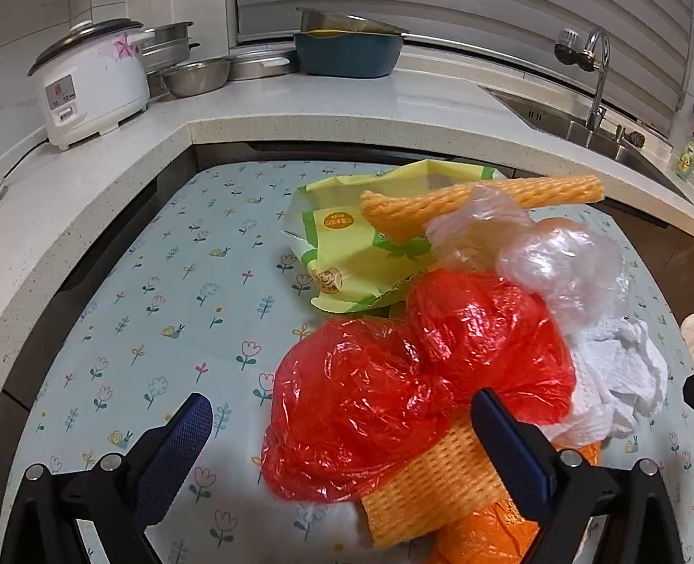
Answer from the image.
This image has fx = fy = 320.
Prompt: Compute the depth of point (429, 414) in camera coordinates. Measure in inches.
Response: 4.7 inches

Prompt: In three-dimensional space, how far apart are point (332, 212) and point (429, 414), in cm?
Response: 16.8 centimeters

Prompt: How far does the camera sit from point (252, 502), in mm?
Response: 145 millimeters

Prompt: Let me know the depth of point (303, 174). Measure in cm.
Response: 41.2 centimeters

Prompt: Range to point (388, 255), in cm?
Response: 22.0 centimeters

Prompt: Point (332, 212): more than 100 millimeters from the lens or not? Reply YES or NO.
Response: YES

